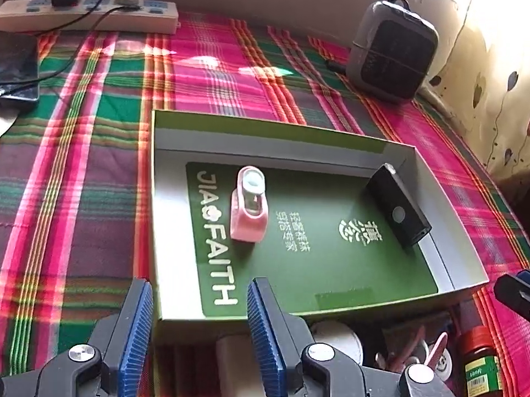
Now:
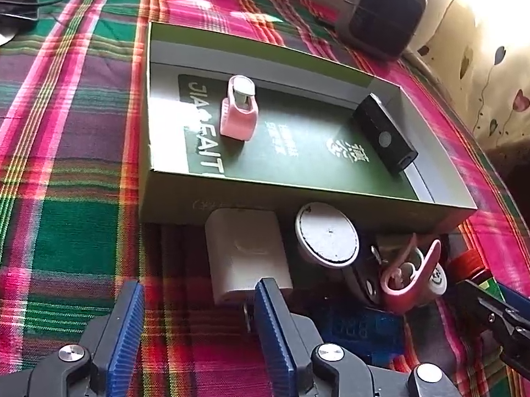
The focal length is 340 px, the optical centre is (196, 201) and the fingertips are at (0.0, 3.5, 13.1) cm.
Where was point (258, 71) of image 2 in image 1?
[268, 150]
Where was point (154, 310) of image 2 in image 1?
out of view
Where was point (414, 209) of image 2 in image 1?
[423, 303]
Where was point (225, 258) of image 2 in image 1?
[232, 386]
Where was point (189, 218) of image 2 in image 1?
[200, 338]
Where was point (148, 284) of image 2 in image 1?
out of view
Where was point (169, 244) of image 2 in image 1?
[182, 366]
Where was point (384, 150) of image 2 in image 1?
[398, 225]
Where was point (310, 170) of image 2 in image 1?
[322, 266]
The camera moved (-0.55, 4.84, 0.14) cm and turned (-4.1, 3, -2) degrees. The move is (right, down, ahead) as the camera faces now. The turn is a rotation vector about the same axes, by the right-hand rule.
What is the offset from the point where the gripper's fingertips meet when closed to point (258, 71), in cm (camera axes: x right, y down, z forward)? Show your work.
Match in image 1: (268, 150)
Lens distortion: too large to triangulate
Estimated depth ≈ 25.3 cm
Right of the camera ≈ 4.9 cm
Down from the camera ≈ -10.3 cm
Offset = (right, down, depth) - fingertips = (4.9, -10.3, 25.3) - (0.0, 3.5, 13.1) = (4.9, -13.8, 12.2) cm
If I closed now, would that point be between the fingertips? no
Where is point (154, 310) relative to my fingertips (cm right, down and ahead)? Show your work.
Match in image 1: out of view, so can't triangulate
Estimated depth ≈ 13.5 cm
Right of the camera ≈ -1.7 cm
Down from the camera ≈ 4.5 cm
Offset = (right, down, depth) - fingertips = (-1.7, 4.5, 13.5) - (0.0, 3.5, 13.1) = (-1.7, 1.0, 0.4) cm
If I closed now, would that point be between the fingertips? maybe
